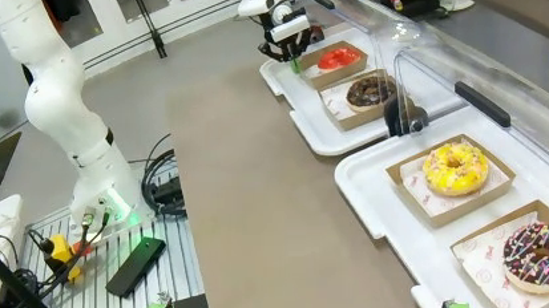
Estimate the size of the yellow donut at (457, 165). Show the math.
Physical size ≈ 9.1 cm
Edges: (424, 168), (487, 168)
Size in pixels = 487 - 424 = 63 px
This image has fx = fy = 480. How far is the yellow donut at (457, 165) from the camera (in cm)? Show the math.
Distance from the camera = focal length · physical size / size in pixels = 480 · 9.1 / 63 = 69.3 cm
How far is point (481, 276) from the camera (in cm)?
53.2
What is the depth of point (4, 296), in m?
0.969
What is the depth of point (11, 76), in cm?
393.4
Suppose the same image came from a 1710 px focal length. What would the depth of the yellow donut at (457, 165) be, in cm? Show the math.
Distance from the camera = focal length · physical size / size in pixels = 1710 · 9.1 / 63 = 247.0 cm
